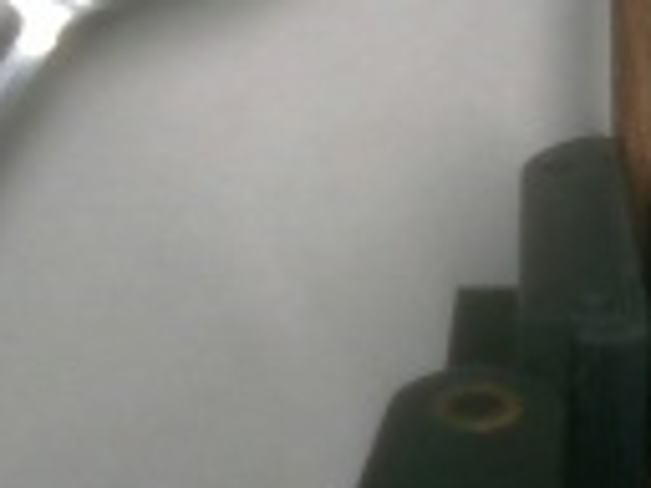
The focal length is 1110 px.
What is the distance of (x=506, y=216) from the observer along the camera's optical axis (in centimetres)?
11.4

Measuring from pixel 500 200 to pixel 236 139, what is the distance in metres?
0.028

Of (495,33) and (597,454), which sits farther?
(495,33)

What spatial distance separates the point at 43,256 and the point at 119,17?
2.5 cm

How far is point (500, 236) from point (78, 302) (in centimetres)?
4.2

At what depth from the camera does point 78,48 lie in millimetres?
118

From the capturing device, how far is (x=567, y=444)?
0.231 ft

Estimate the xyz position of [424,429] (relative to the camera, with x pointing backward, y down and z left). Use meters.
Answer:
(-0.067, 0.011, -0.006)

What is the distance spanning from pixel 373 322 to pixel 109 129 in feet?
0.108

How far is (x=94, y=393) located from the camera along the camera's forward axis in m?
0.114

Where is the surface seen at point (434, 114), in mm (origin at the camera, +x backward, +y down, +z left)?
(-116, -14, -12)

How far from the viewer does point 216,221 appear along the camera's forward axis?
0.379 feet

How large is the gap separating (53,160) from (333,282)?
0.030 metres

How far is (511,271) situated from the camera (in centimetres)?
11.3

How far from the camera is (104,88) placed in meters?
0.117

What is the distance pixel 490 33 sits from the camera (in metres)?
0.116

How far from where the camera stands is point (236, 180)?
0.116 m

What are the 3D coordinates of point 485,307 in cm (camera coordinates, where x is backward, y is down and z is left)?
(-8.8, 0.5, -1.3)

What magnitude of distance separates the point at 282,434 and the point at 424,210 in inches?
1.03

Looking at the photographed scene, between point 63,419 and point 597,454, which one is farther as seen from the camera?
point 63,419

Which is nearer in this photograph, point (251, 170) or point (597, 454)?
point (597, 454)
